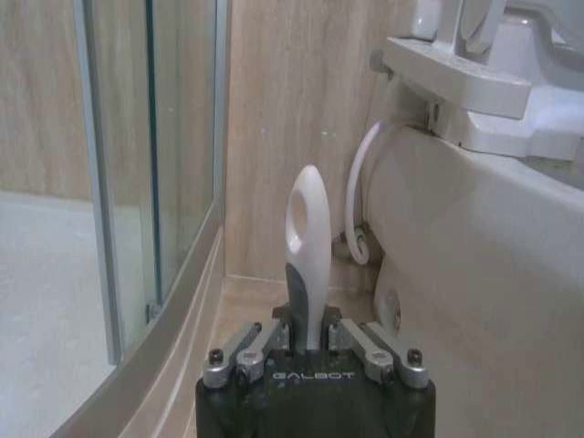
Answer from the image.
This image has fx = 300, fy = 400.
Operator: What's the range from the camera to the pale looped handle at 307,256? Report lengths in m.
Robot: 0.157 m.
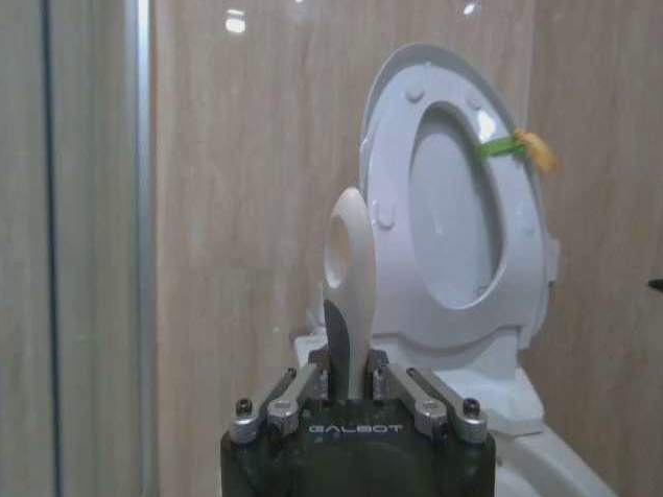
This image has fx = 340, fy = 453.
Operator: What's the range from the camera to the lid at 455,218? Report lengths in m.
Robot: 0.688 m.
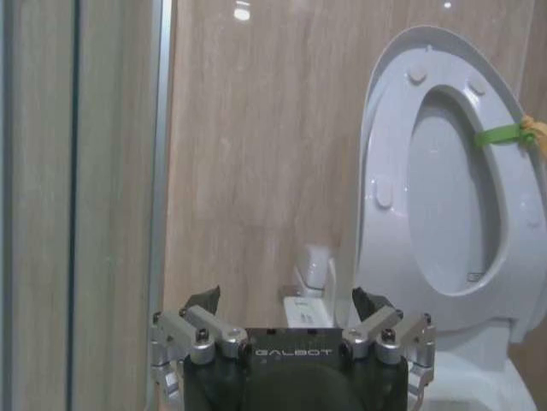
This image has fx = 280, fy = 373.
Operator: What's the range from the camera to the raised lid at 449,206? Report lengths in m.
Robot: 0.565 m.
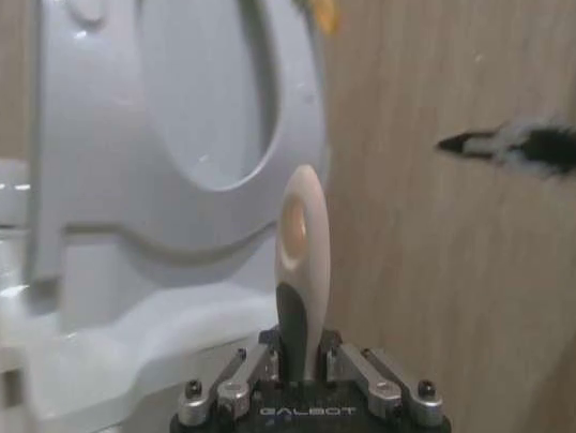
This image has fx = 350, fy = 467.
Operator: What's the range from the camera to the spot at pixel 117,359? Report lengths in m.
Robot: 0.368 m.
